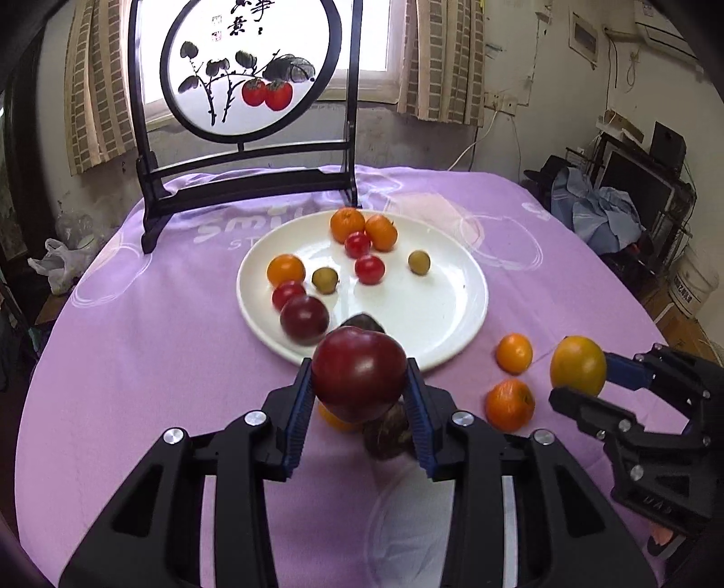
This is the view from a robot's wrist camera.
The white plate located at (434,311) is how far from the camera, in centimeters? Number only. 27.4
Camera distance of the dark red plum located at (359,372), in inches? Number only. 3.8
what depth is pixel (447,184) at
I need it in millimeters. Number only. 507
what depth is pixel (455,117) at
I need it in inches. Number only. 30.6
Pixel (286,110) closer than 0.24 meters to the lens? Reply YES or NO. NO
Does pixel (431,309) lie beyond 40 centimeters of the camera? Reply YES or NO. NO
